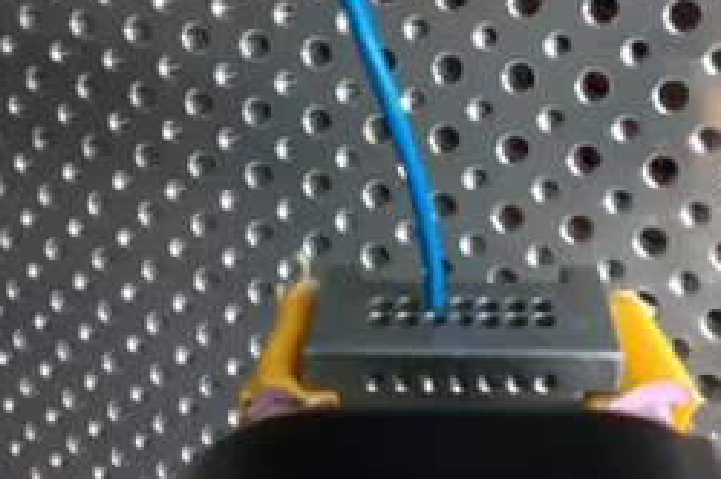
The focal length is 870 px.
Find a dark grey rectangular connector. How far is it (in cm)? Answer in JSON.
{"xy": [520, 347], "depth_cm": 11.1}
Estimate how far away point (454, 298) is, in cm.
12.1
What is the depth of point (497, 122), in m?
0.238
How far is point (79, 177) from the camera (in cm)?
29.4
